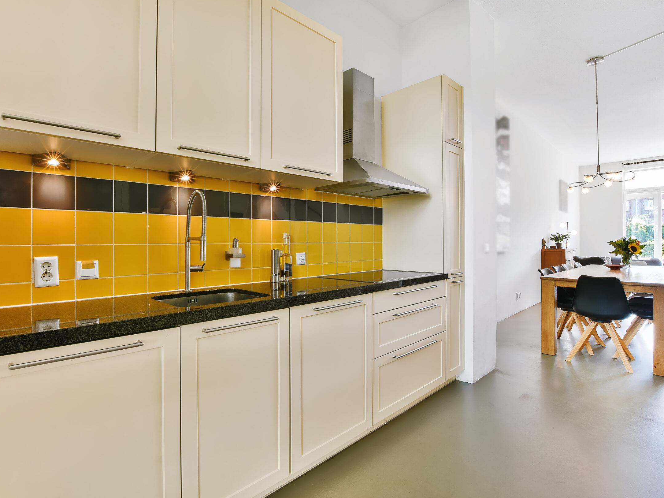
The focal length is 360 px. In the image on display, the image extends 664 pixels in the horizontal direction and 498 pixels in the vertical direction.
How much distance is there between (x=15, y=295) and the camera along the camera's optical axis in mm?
1373

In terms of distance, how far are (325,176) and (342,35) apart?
1442 mm

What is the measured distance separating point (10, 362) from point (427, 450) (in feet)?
6.46

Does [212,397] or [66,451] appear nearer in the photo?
[66,451]

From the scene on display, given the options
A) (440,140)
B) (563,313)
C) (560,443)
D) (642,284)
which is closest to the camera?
(560,443)

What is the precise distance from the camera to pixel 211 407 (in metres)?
1.36

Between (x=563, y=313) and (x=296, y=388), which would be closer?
(x=296, y=388)

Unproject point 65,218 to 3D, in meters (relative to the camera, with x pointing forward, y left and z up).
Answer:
(1.50, 1.15, 0.13)

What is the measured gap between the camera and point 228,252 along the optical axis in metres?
1.94

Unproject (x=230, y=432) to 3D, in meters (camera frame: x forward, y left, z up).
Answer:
(1.42, 0.41, -0.74)

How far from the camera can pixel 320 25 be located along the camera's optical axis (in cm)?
209

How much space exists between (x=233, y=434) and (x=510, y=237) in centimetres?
519

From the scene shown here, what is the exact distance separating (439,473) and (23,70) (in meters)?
2.44

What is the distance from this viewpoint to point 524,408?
2.55m

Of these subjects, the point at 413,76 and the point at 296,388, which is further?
the point at 413,76

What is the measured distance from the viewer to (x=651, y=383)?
302 cm

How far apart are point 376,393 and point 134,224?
5.33 feet

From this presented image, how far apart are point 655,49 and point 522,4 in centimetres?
192

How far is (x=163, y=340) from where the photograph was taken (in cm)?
123

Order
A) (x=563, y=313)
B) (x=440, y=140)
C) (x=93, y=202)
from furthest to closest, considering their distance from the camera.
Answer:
(x=563, y=313) > (x=440, y=140) > (x=93, y=202)

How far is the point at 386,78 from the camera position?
321cm

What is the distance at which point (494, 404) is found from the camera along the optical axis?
2603mm

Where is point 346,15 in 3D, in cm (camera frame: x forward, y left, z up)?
(285, -11, 186)
